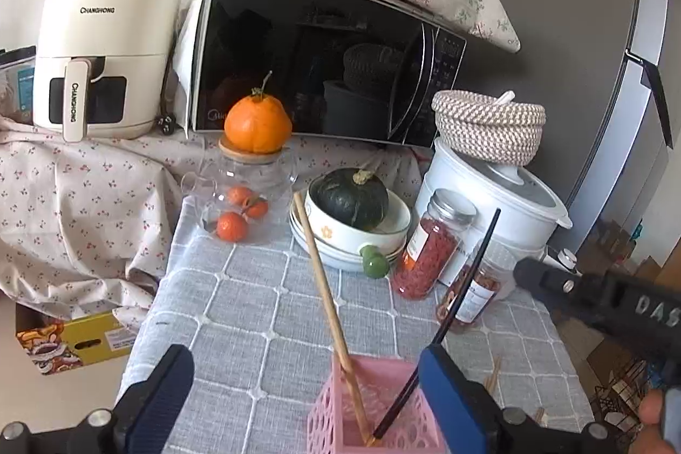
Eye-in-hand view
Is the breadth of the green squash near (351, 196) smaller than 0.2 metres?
Yes
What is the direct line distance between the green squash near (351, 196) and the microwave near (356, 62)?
22.8 centimetres
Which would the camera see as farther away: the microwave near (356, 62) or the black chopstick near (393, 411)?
The microwave
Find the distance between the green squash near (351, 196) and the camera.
41.6 centimetres
